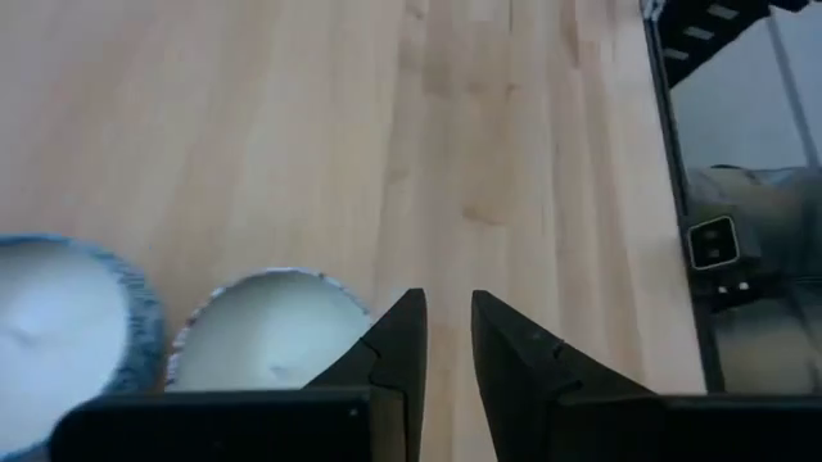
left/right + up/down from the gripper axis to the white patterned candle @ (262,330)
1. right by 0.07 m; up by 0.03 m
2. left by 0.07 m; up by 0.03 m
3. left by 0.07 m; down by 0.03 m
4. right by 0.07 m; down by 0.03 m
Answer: 3
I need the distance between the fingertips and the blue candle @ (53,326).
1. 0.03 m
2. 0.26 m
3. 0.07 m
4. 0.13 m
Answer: 4
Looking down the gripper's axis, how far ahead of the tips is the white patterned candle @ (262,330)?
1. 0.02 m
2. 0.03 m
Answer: 2
